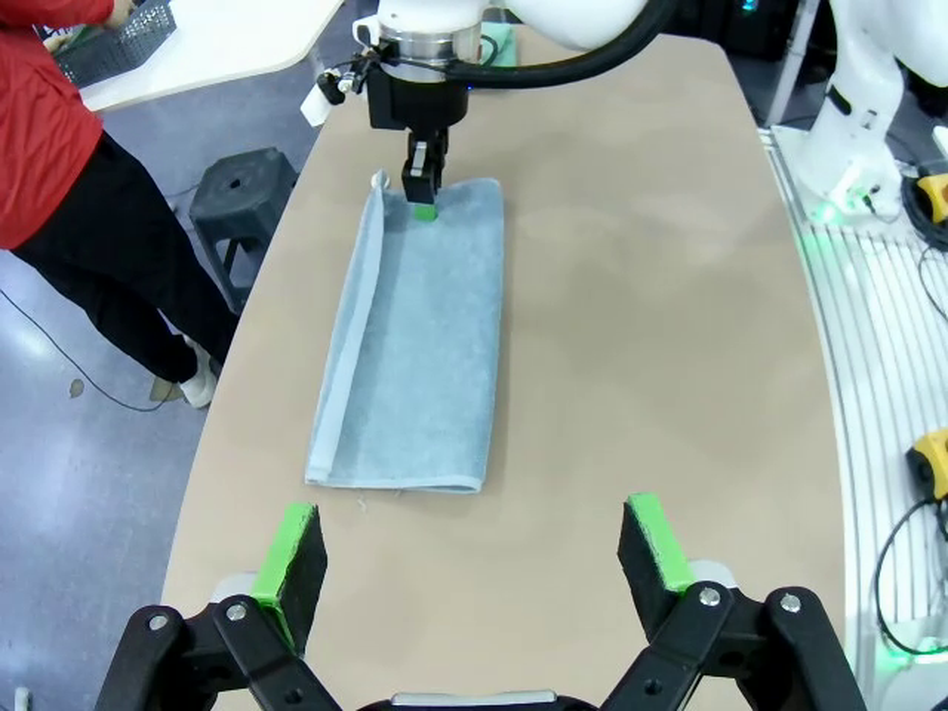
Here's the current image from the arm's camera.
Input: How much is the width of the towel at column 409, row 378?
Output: about 16.1 centimetres
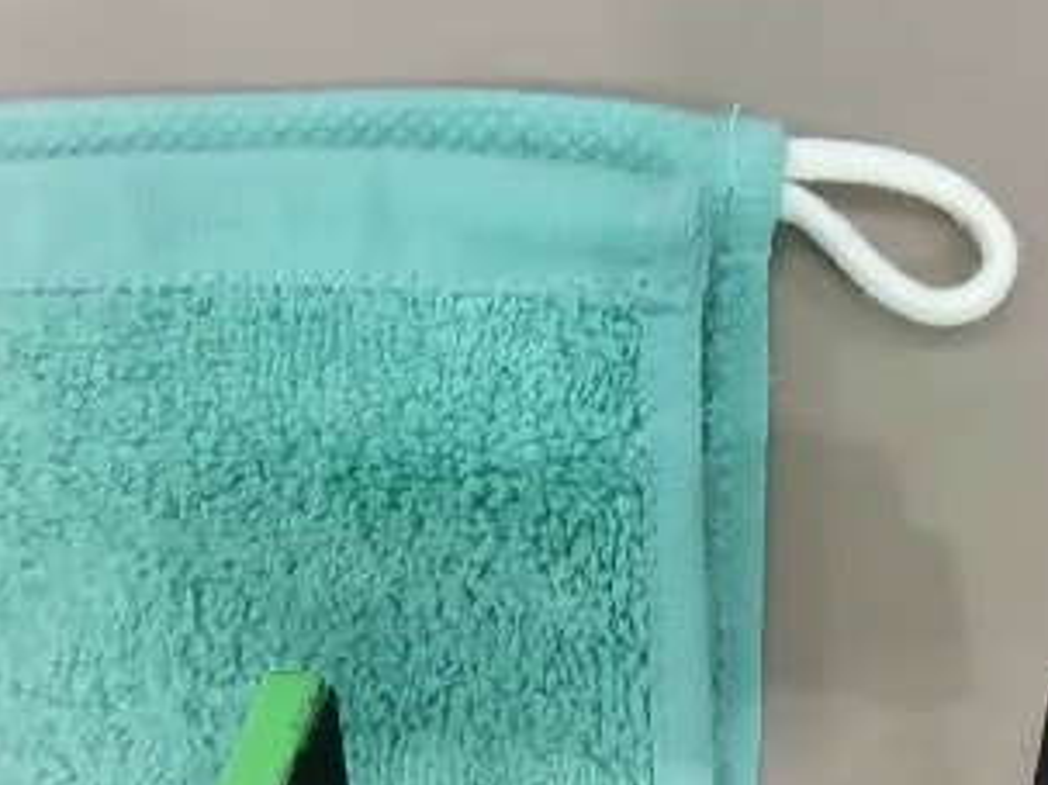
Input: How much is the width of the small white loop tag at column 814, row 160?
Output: about 1.7 centimetres
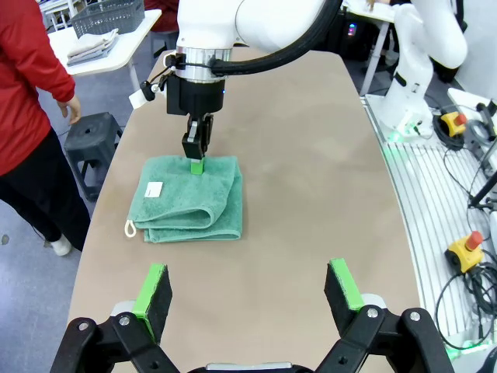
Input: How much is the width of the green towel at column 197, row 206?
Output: about 20.1 centimetres
